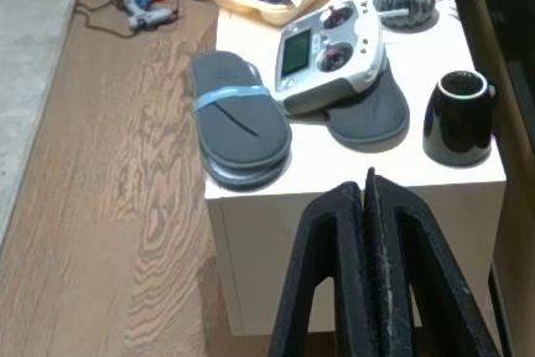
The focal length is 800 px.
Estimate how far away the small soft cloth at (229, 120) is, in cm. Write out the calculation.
Real size: about 11.3 cm
Endpoints: (197, 125), (282, 113)
Size in pixels = sqrt((282 - 197)^2 + (125 - 113)^2) = 86 px
Distance from the camera = focal length * real size / size in pixels = 800 * 11.3 / 86 = 105.1 cm
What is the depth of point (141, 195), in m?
1.603
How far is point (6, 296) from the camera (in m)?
1.441
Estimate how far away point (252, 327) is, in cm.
120.7
